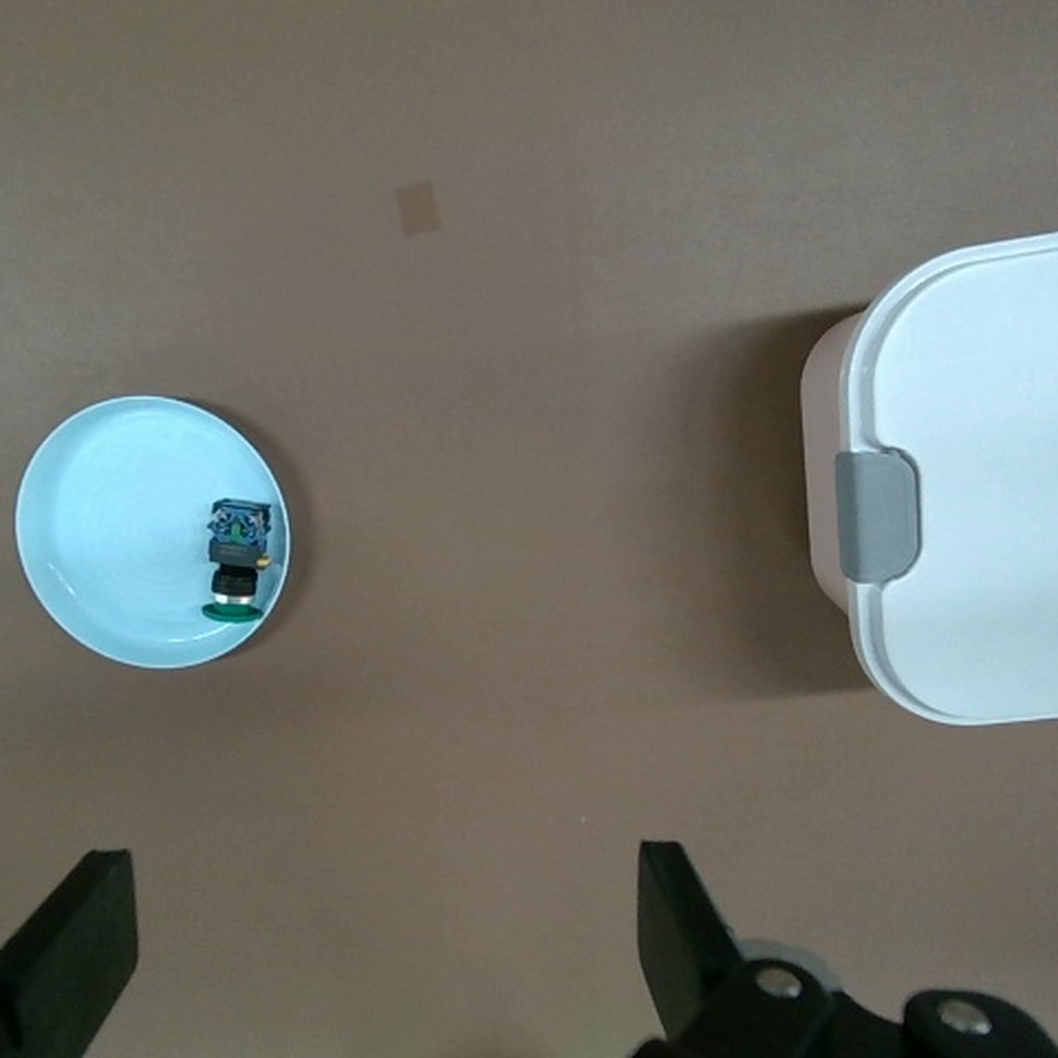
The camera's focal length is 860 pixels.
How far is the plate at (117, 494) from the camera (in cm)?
59.0
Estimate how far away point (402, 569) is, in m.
0.583
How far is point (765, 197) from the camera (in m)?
0.525
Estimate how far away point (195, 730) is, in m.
0.614
